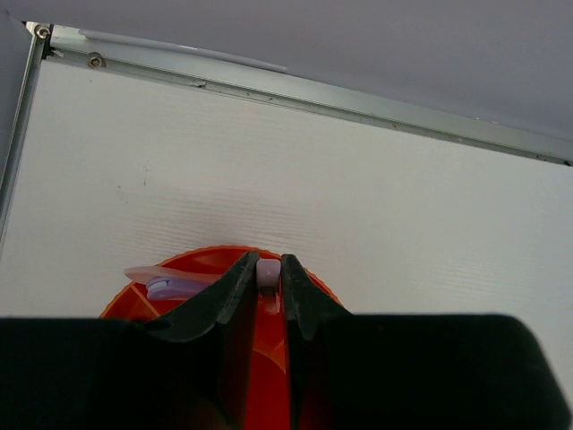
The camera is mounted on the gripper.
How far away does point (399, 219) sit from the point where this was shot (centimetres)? 30.1cm
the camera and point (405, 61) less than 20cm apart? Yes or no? no
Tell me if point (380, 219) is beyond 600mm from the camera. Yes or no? no
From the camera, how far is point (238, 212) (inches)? 10.9in
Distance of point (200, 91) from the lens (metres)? 0.279m
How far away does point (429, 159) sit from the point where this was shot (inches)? 12.2in
